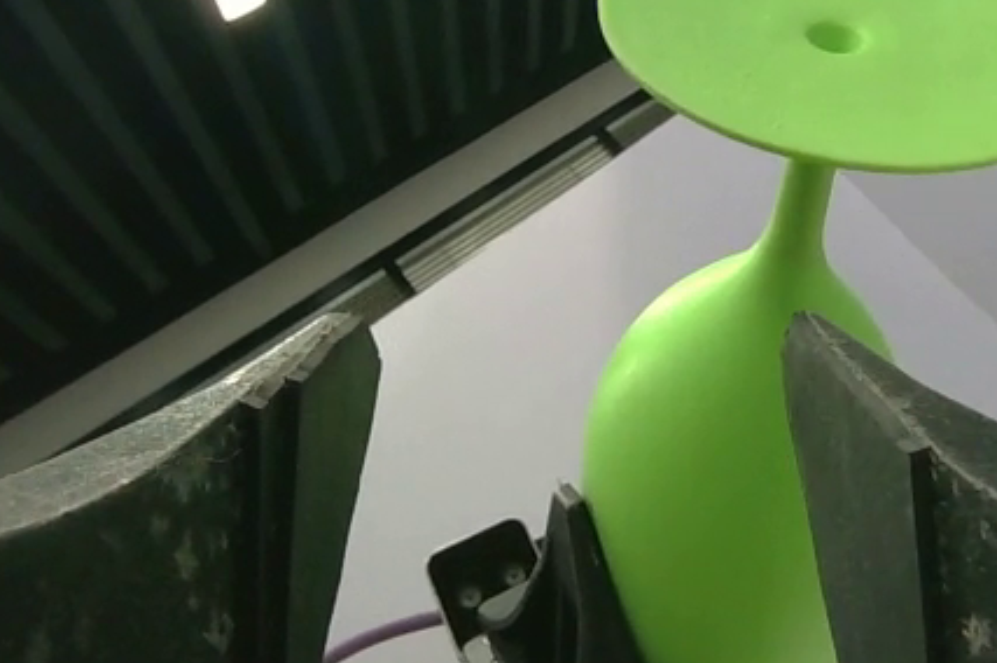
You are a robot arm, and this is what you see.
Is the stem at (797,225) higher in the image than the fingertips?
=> Yes
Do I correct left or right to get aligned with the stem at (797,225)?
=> Right
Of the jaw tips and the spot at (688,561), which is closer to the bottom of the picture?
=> The spot at (688,561)
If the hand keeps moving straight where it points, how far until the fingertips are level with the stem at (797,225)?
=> 1.0 inches
